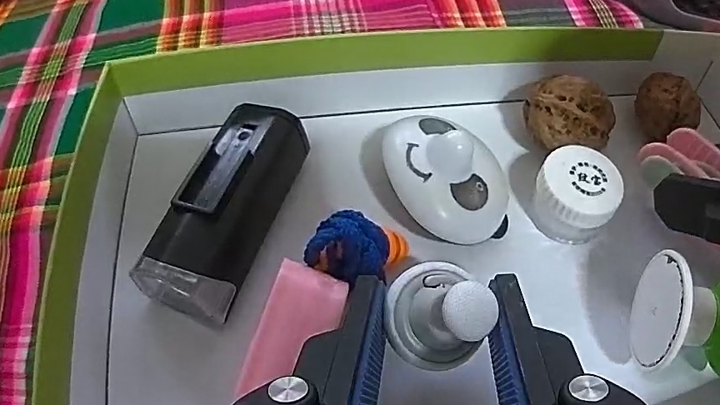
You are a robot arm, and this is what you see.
Q1. Which side edge of the image is the white knob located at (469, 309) not close to, left or right?
A1. left

Q2. Which edge of the photo, left or right, is the white knob farther from?
A2. left

